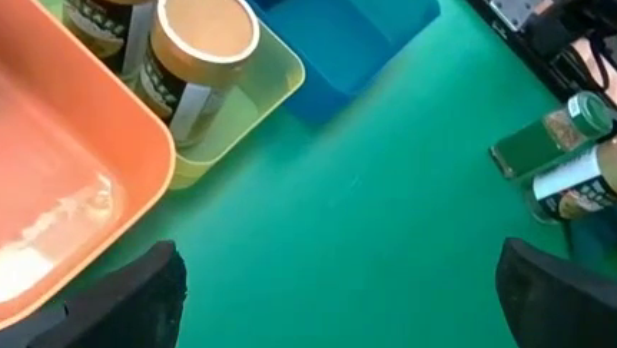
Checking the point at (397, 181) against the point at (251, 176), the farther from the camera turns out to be the point at (397, 181).
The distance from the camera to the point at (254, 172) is 36.8 cm.
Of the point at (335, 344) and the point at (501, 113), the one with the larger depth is the point at (501, 113).
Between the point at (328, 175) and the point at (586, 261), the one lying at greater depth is the point at (586, 261).
